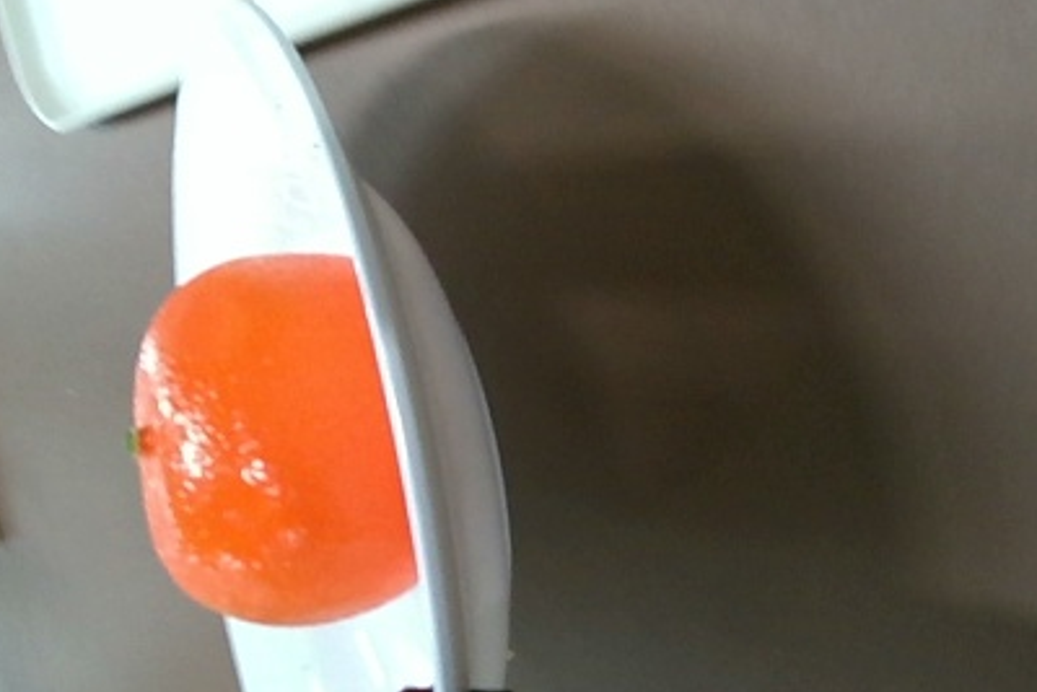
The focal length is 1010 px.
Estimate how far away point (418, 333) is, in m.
0.165
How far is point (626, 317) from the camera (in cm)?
23.8
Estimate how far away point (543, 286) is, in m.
0.254
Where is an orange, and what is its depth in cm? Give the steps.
Position in the image: (265, 441)
Endpoints: (234, 260), (294, 623)
Size in pixels = √((294 − 234)² + (623 − 260)²) = 368 px
Actual size ≈ 7.3 cm
Depth = focal length × actual size ÷ size in pixels = 1010 × 7.3 ÷ 368 = 20.0 cm
